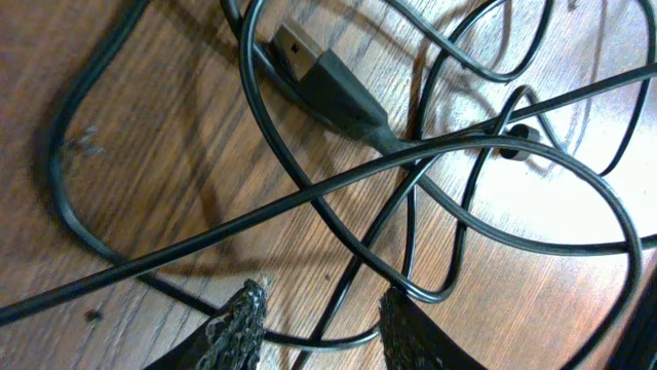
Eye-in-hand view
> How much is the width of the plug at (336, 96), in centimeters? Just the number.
1.5
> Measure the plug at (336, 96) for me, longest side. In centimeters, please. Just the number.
4.2
